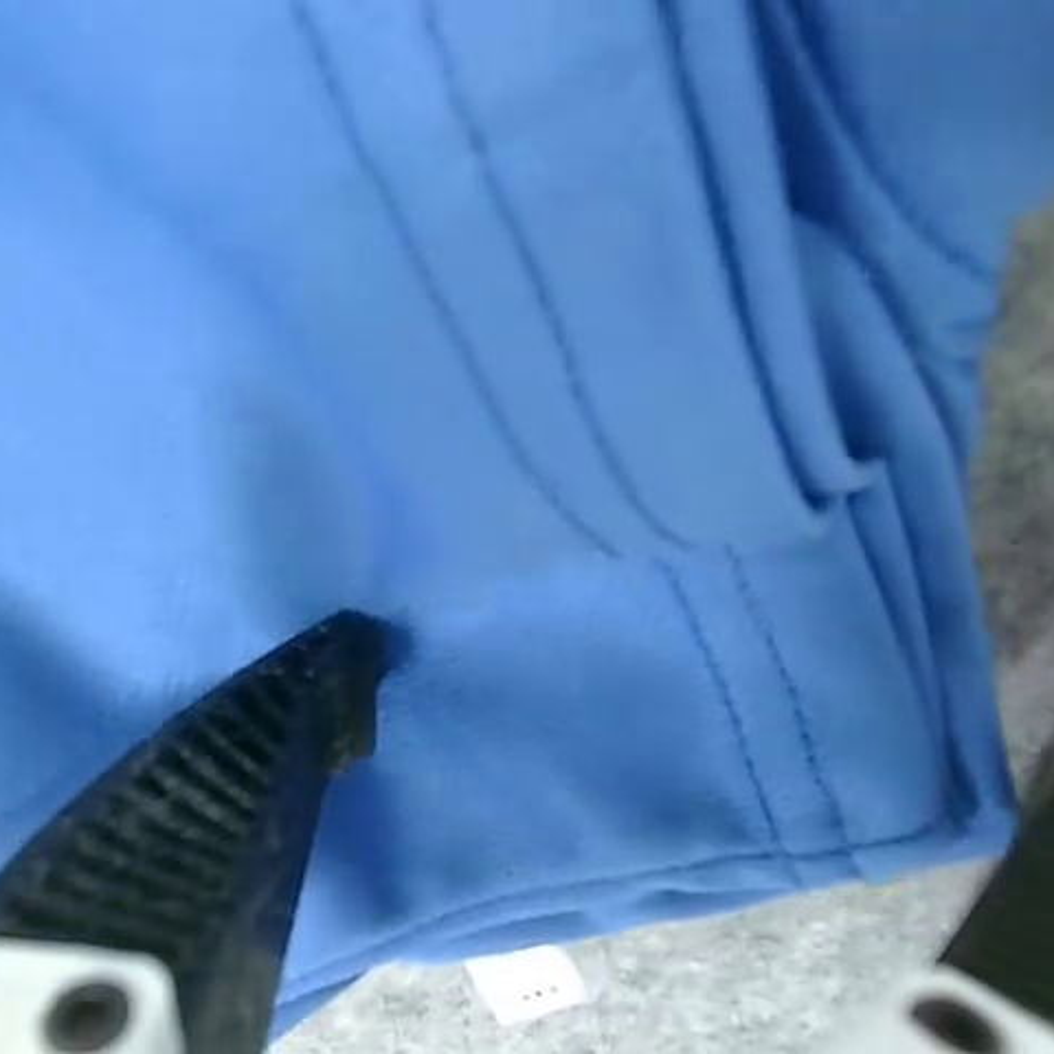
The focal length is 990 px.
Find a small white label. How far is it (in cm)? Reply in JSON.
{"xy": [523, 982], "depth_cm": 17.0}
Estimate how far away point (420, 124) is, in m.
0.10
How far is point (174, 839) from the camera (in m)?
0.09
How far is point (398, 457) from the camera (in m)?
0.12
